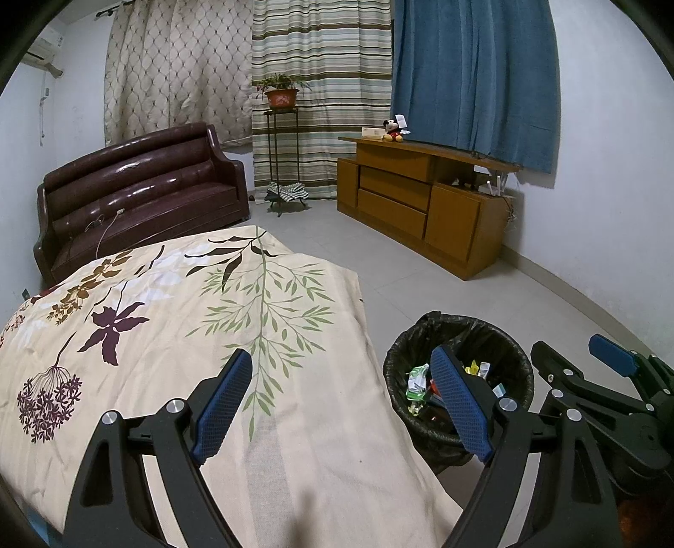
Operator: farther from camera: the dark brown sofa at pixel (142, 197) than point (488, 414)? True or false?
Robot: true
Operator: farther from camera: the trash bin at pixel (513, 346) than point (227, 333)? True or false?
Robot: true
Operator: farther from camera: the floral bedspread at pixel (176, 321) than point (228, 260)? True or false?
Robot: false
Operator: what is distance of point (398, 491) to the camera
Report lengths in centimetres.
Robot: I'd estimate 13.4 centimetres.
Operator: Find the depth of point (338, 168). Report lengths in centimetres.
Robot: Depth: 210.3 centimetres.
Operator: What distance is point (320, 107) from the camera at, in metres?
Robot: Maybe 2.119 metres.
